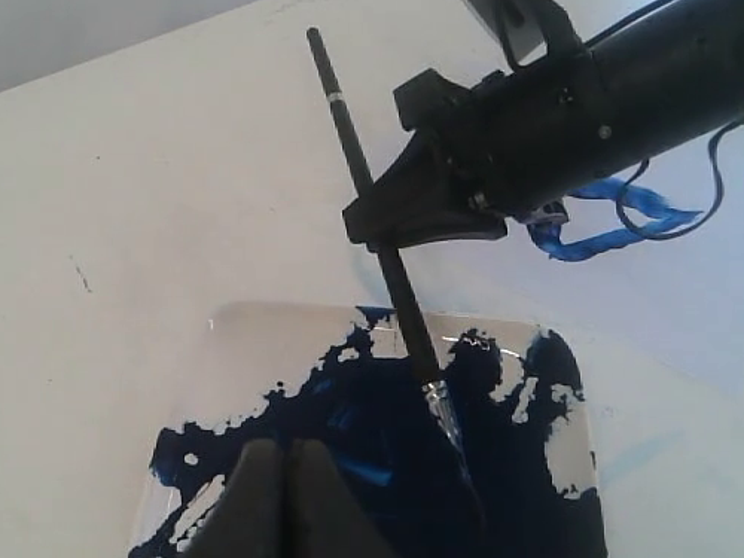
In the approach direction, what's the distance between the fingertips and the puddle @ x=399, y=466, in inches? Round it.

around 10 in

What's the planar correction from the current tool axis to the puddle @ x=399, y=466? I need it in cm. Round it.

7 cm to the right, 16 cm down

